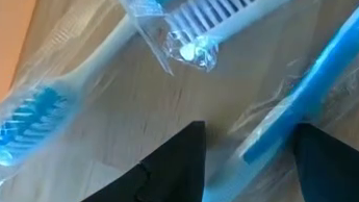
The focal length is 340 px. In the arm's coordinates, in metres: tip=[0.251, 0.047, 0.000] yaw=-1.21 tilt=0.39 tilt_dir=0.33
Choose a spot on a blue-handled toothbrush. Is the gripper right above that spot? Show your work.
Blue-handled toothbrush: at (343, 51)
Spot straight below the gripper: (252, 144)
Error right in the image ~ 0.026 m
Error up in the image ~ 0.029 m
Image right, in the arm's axes = (cos(yaw), sin(yaw)) = (cos(-1.21), sin(-1.21)) = (0.353, -0.936)
Image up, in the arm's axes = (-sin(yaw), cos(yaw)) = (0.936, 0.353)
Move = error right * image right + error up * image up = 0.026 * (0.353, -0.936) + 0.029 * (0.936, 0.353) = (0.036, -0.014) m
Goal = tip + move = (0.251, 0.047) + (0.036, -0.014) = (0.287, 0.033) m
Length of the move = sqrt(0.036**2 + (-0.014)**2) = 0.039 m
Lined up (within 0.02 m)? 0.039 >= 0.02, so no
